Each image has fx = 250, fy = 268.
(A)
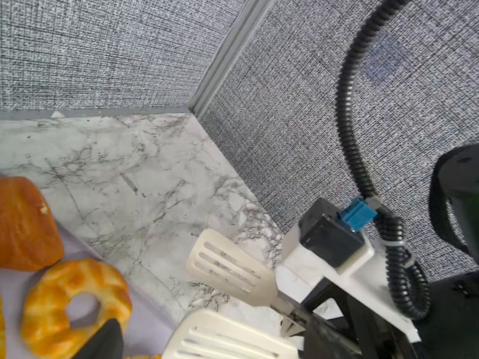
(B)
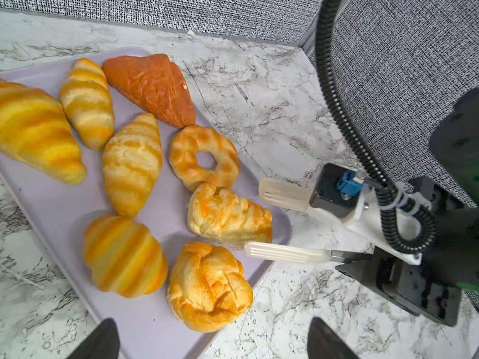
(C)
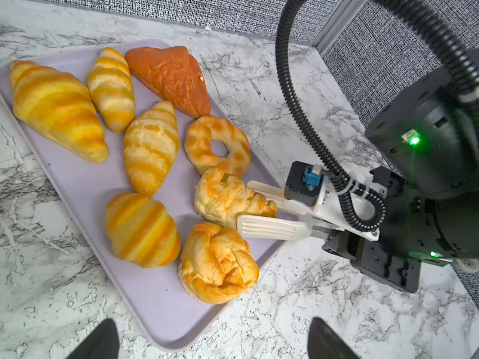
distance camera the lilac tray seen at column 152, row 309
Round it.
~10 inches
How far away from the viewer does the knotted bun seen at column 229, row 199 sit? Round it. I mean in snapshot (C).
~12 inches
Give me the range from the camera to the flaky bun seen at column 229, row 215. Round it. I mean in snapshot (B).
~12 inches
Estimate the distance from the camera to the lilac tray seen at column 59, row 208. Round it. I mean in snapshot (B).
~10 inches
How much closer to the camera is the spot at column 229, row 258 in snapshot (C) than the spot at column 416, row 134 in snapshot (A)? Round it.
9 inches
